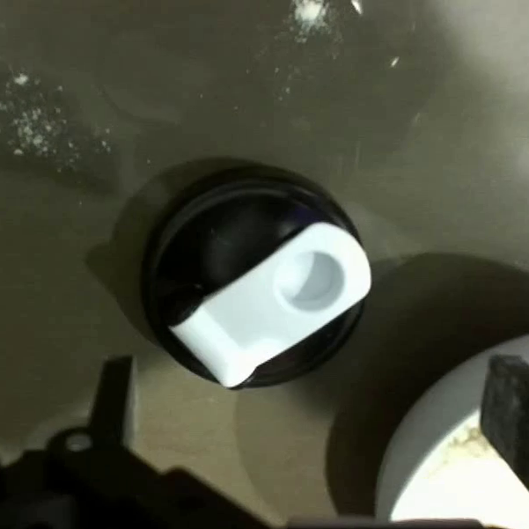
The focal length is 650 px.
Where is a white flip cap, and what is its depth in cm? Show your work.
Position in the image: (308, 282)
Edges: (199, 359), (360, 245)
Apparent size = sqrt((360 - 199)**2 + (359 - 245)**2) = 197 px
Physical size ~ 7.8 cm
Depth = focal length * physical size / apparent size = 650 * 7.8 / 197 = 25.7 cm
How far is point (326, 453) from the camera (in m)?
0.321
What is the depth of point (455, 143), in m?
0.258
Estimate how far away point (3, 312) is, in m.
0.291
